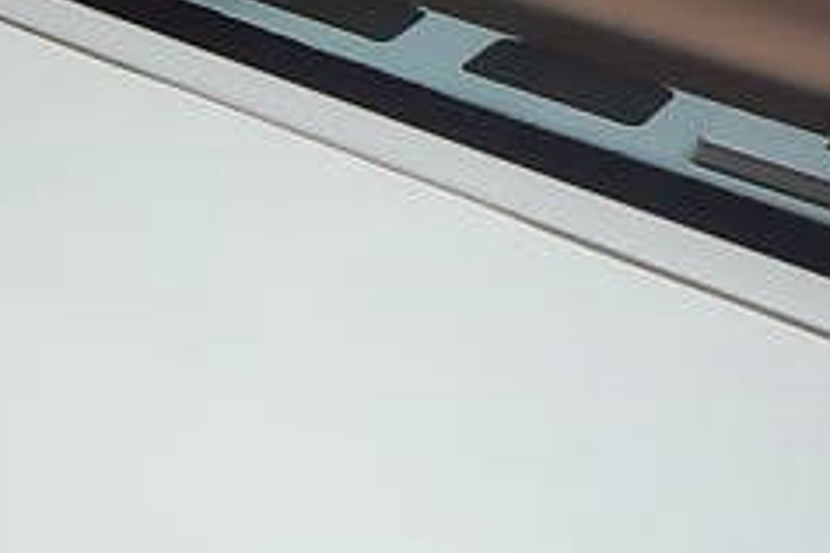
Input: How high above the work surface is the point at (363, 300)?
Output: Approximately 0.0 cm.
